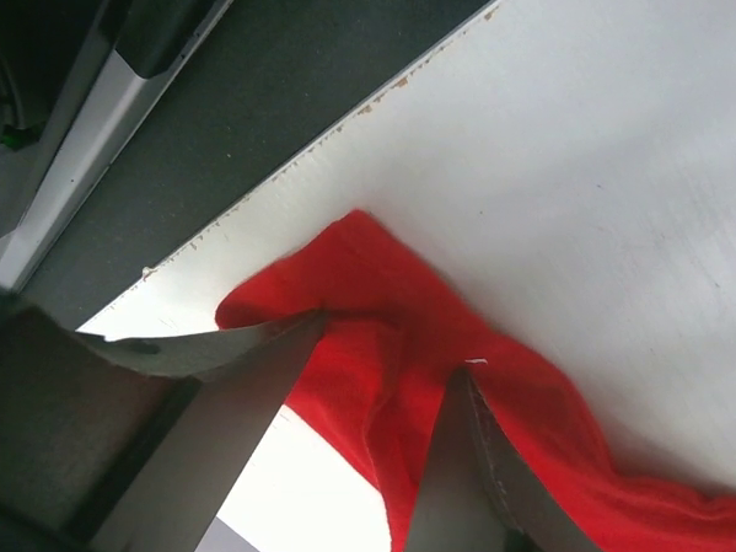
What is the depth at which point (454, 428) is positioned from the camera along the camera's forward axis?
10.6 centimetres

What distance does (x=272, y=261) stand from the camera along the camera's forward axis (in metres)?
0.132

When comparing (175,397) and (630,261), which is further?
(630,261)

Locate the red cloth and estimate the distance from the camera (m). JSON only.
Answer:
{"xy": [530, 398], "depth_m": 0.120}

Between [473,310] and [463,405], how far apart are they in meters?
0.022

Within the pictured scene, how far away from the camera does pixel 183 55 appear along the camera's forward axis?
0.353 ft

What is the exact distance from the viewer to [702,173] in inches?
3.15

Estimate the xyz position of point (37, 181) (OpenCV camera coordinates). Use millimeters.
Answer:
(-100, -29, 145)

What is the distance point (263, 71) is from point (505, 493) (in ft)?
0.311

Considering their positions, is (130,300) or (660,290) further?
(130,300)

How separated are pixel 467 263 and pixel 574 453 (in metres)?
0.059

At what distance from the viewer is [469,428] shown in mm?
95

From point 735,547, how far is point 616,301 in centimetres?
7.9

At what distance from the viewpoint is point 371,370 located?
13.8 centimetres

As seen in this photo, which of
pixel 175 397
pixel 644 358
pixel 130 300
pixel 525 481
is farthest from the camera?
pixel 130 300

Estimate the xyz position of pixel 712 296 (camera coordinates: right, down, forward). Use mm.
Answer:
(67, 4, 92)

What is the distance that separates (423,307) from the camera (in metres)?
0.119

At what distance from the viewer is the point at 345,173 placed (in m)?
0.108
